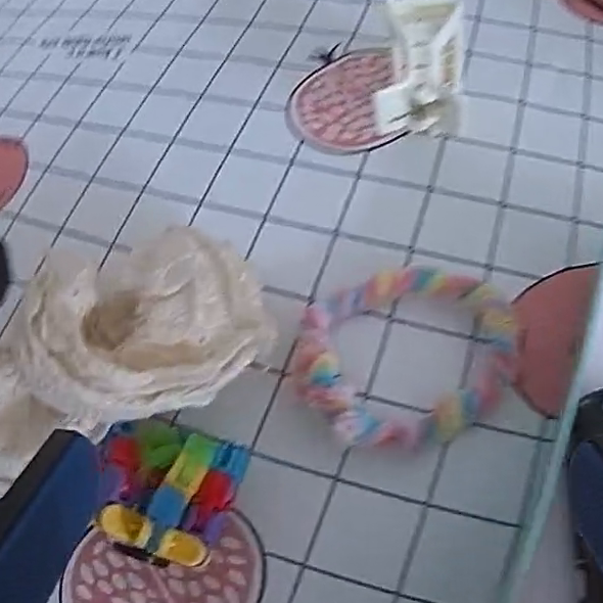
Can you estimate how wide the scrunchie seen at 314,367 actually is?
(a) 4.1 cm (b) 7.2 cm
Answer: b
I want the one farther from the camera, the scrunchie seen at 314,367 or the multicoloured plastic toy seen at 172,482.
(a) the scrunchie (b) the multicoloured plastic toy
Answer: a
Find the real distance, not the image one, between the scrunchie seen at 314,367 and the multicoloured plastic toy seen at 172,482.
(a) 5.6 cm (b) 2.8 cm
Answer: a
